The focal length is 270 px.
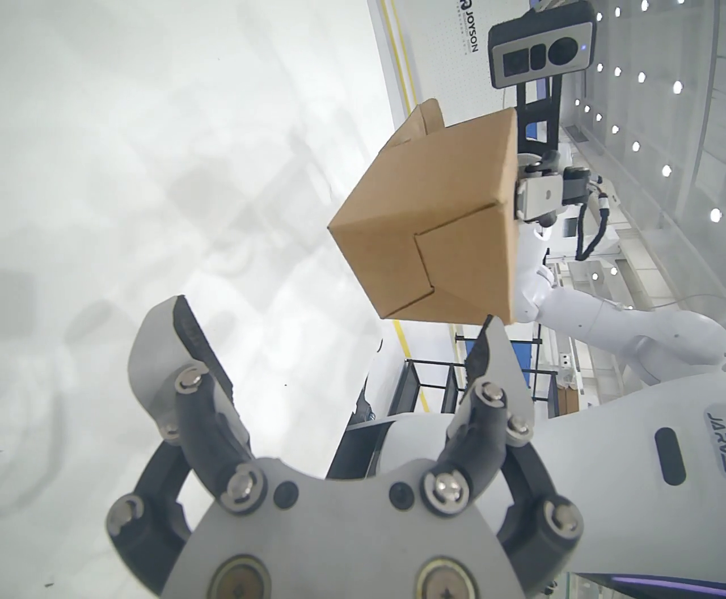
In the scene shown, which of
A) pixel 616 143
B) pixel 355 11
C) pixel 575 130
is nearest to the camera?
pixel 355 11

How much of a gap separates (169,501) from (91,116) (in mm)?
210

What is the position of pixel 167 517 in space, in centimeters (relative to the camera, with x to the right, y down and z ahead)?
(-4.6, 5.5, 6.6)

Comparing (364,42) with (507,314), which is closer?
(507,314)

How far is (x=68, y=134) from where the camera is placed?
138 millimetres

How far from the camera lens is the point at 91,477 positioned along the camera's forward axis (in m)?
0.147

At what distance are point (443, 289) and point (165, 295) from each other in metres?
0.187

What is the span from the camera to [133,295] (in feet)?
0.563

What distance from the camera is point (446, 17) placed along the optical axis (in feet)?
6.681

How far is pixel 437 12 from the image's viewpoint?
2.039 meters

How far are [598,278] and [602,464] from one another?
5.982 metres

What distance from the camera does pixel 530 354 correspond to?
3380 mm

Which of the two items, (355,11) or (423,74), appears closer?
(355,11)

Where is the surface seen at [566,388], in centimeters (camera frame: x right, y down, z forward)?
(140.9, 53.7, 167.2)

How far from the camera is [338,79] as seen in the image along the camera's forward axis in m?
0.391

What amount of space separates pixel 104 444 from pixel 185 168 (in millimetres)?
196

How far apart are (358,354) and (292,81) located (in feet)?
1.272

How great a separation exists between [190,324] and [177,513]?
60 mm

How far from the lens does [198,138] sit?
21.0 cm

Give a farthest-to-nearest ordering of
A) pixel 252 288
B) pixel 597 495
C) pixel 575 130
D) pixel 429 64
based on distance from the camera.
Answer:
pixel 575 130 > pixel 429 64 > pixel 597 495 > pixel 252 288

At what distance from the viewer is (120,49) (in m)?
0.156

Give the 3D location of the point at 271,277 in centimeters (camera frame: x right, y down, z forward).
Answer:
(-7.9, -2.8, 28.3)

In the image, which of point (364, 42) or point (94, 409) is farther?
point (364, 42)
